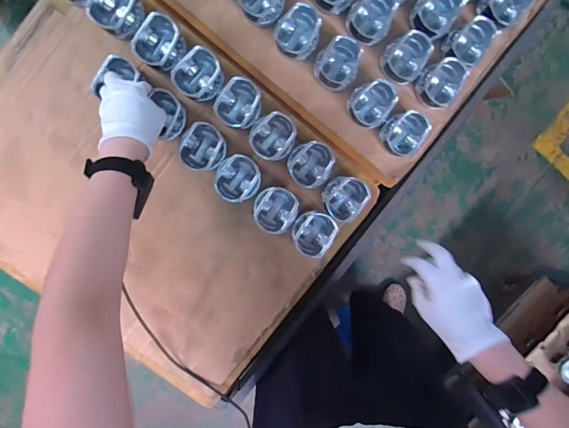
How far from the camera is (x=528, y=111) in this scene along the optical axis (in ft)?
4.42

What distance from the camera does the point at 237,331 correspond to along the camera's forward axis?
62.5 centimetres

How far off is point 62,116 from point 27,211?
170 mm

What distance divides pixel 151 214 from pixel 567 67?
5.097 feet

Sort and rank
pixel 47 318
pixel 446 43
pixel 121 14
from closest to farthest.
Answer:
pixel 47 318 → pixel 121 14 → pixel 446 43

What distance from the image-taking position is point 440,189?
4.627 feet

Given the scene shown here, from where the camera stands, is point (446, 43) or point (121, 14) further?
point (446, 43)

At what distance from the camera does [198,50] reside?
1.729 ft

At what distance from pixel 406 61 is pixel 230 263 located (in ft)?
1.53

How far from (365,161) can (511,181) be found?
3.534 ft

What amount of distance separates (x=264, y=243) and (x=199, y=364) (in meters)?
0.25

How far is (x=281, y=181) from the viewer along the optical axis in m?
0.60

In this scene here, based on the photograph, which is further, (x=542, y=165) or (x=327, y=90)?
(x=542, y=165)

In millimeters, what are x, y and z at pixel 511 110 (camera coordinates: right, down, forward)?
(881, -399, 1336)

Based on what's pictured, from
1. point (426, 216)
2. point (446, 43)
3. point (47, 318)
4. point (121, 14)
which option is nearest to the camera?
point (47, 318)

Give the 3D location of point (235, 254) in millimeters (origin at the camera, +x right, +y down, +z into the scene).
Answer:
(-87, 72, 612)

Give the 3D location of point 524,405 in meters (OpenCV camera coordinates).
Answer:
(0.269, 0.214, 0.386)

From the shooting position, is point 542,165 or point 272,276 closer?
point 272,276

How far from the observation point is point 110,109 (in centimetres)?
47.1

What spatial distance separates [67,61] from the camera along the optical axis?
55.8 cm

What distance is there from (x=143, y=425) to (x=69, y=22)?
1302 mm

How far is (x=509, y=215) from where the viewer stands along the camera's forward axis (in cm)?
136.8

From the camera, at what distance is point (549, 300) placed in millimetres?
1165
